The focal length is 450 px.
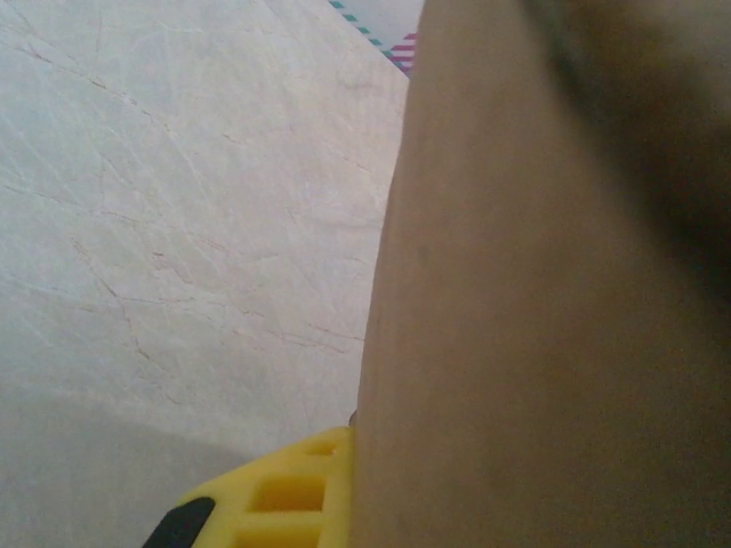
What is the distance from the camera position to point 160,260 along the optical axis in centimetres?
13.1

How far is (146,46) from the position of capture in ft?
0.498

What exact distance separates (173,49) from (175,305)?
3.78 inches

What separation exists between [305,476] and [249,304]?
87 mm

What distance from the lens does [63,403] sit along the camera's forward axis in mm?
102

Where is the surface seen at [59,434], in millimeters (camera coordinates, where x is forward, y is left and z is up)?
(100, 67, -36)

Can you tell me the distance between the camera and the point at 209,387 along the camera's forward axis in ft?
0.426

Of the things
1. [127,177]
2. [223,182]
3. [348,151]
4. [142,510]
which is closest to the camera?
[142,510]

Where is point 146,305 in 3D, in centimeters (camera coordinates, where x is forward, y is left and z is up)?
(12.4, 5.9, -0.8)

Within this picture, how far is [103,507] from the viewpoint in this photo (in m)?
0.102

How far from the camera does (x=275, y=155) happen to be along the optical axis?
7.19 inches

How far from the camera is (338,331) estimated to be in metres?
0.177

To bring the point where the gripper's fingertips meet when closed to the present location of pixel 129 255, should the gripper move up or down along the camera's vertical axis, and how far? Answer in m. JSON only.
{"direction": "up", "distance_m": 0.041}

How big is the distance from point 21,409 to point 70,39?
10.6 cm

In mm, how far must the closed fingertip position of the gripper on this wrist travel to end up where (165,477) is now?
57

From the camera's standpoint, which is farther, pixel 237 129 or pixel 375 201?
pixel 375 201

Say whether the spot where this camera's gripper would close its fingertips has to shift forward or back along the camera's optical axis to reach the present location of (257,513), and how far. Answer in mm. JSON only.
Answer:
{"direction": "back", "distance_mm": 34}

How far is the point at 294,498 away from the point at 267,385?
3.01 inches

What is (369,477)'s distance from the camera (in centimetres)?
6.6

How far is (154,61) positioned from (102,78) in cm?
2.3

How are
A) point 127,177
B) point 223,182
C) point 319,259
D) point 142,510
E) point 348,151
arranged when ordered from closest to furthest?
point 142,510
point 127,177
point 223,182
point 319,259
point 348,151

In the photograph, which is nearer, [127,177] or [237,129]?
[127,177]

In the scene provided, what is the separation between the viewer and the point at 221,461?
12.5 cm

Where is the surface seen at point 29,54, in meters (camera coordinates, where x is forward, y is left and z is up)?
(0.122, 0.090, 0.061)

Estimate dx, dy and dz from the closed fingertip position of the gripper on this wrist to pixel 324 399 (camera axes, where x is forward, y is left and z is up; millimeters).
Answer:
(68, 13, -9)

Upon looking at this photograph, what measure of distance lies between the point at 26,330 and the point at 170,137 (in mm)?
75

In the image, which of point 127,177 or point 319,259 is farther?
point 319,259
